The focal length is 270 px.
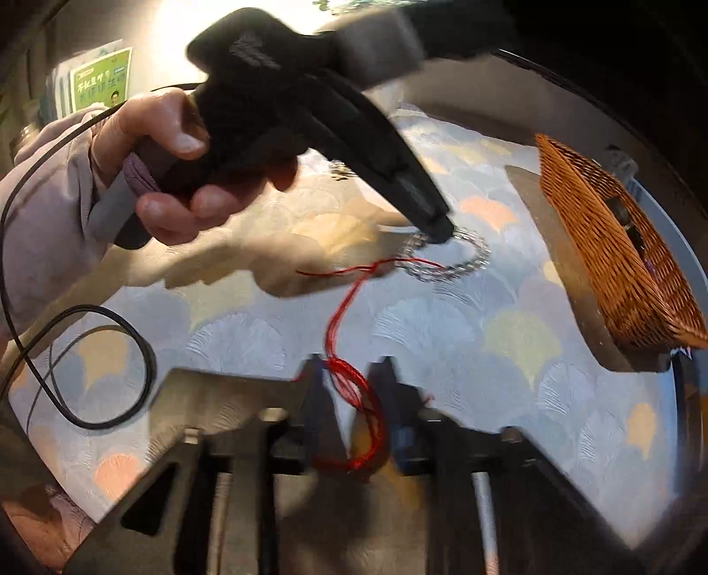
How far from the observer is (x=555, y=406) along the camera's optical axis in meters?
0.114

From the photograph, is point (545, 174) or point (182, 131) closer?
point (182, 131)

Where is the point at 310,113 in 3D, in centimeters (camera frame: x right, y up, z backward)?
(-1.3, 5.4, -6.8)

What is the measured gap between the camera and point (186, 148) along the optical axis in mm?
78

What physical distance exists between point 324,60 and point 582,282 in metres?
0.248

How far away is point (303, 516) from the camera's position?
0.085 metres

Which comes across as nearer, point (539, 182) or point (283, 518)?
point (283, 518)

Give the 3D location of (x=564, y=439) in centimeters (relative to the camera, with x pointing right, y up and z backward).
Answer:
(11.9, -8.2, -10.1)

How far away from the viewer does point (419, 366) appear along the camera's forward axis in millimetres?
131

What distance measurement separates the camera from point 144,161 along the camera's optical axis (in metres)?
0.082

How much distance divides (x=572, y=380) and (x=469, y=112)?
0.451 meters

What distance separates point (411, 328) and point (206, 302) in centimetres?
12.1

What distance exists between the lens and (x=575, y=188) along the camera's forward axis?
0.583 feet

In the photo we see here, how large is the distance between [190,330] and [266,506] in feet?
0.399

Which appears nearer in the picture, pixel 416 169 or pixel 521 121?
pixel 416 169

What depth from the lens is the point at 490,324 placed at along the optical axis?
0.147 metres

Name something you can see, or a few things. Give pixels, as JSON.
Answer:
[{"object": "red cord bracelet", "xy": [354, 398]}]

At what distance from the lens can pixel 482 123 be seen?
36.1 cm
